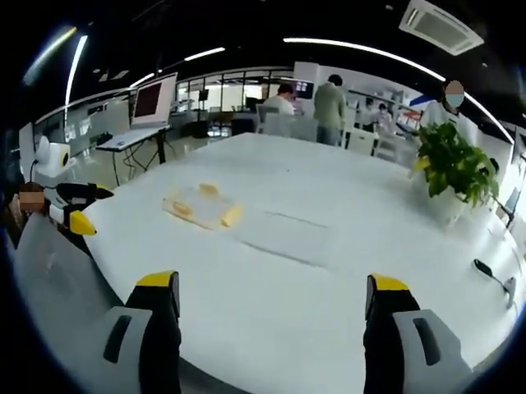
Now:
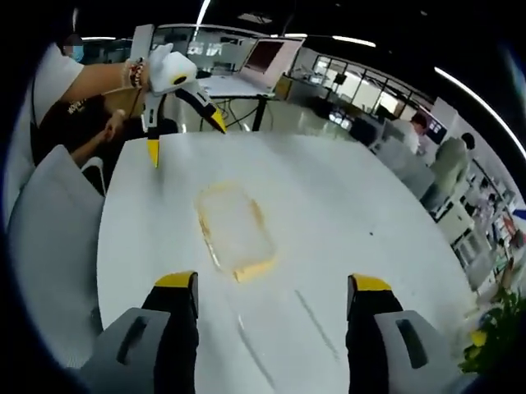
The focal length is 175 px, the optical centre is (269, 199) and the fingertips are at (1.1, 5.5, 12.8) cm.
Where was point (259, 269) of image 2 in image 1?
[236, 212]
